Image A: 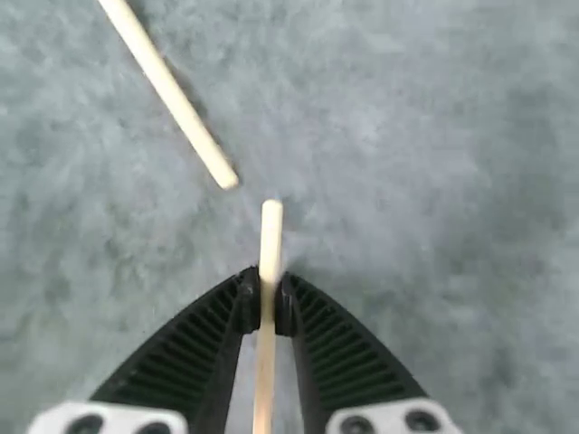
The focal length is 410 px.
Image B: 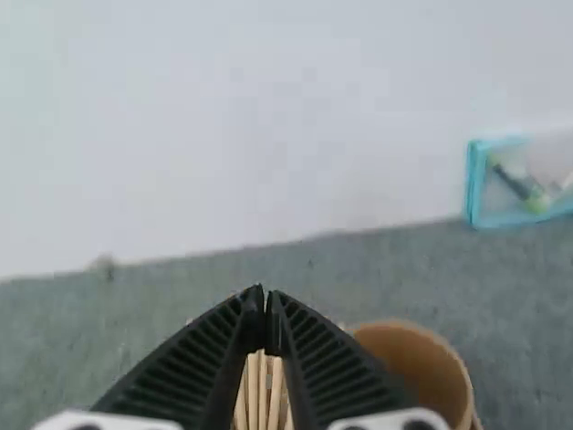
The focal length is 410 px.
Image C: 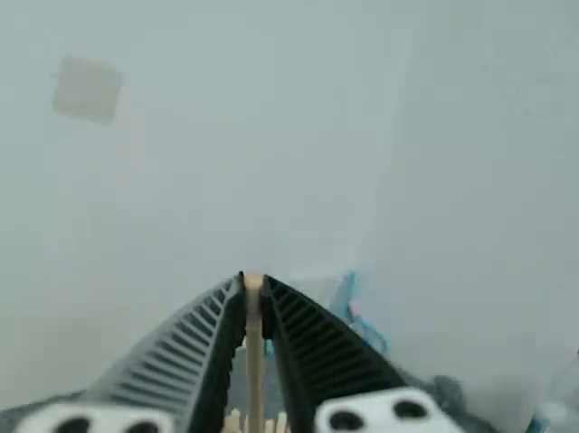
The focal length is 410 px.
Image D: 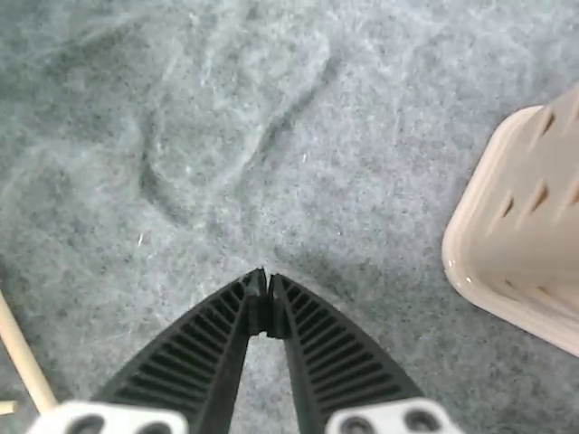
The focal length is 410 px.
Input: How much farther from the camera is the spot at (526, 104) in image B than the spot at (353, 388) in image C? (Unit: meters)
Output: 0.400 m.
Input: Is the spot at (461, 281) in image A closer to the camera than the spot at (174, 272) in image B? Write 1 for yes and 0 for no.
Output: 1
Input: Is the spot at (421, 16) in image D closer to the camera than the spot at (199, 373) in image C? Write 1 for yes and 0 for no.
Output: 0
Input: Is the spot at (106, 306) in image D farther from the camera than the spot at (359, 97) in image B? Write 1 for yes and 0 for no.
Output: 0
